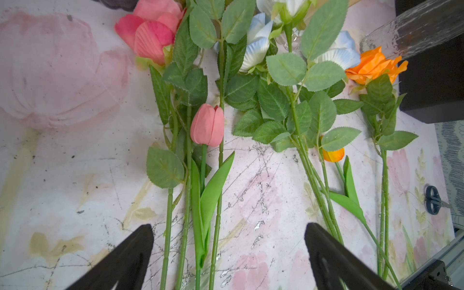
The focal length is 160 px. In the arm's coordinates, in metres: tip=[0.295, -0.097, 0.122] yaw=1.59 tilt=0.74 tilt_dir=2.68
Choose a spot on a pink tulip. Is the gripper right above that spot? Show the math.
Pink tulip: pixel (208, 126)
Going straight down, the gripper lands at: (197, 205)
Gap right in the picture ≈ 0.004 m
Gap up in the picture ≈ 0.078 m
Picture right, in the arm's axes = (cos(yaw), sin(yaw)) = (cos(1.59), sin(1.59)) = (-0.019, 1.000)
Picture up, in the arm's axes = (-sin(yaw), cos(yaw)) = (-1.000, -0.019)
Move = gap right × picture right + gap up × picture up = 0.004 × (-0.019, 1.000) + 0.078 × (-1.000, -0.019) = (-0.078, 0.003) m
Goal = tip + move = (0.295, -0.097) + (-0.078, 0.003) = (0.217, -0.094) m
Distance to move = √((-0.078)² + 0.003²) = 0.078 m
Lined up (within 0.02 m)? 0.078 ≥ 0.02, so no
